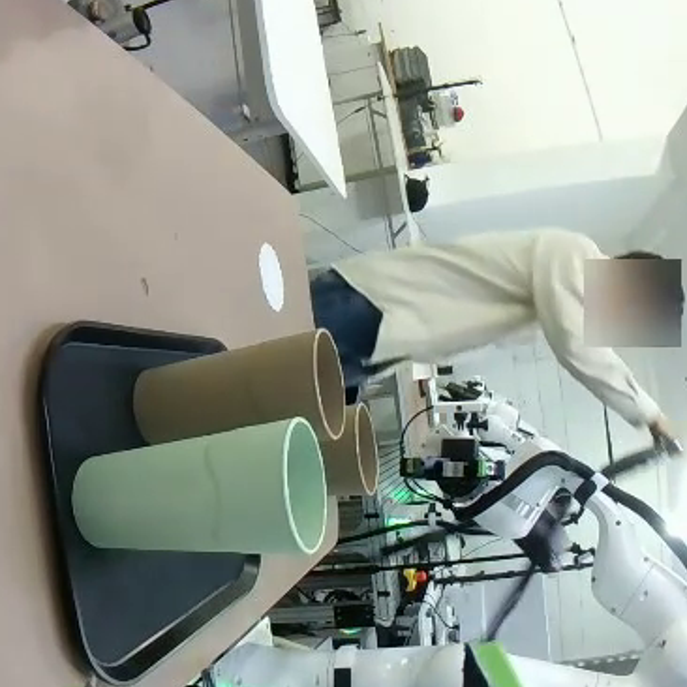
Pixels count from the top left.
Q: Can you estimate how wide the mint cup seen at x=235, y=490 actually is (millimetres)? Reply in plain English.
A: The span of the mint cup seen at x=235, y=490 from edge to edge is 70 mm.
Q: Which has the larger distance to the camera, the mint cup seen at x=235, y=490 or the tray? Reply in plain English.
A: From the camera's viewpoint, the farther of the mint cup seen at x=235, y=490 and the tray is the tray.
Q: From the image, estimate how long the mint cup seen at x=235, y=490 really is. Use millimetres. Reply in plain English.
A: In the real world, the longest dimension of the mint cup seen at x=235, y=490 is about 167 mm.
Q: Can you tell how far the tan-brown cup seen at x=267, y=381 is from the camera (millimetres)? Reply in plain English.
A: The tan-brown cup seen at x=267, y=381 has a depth from the camera of 486 mm.
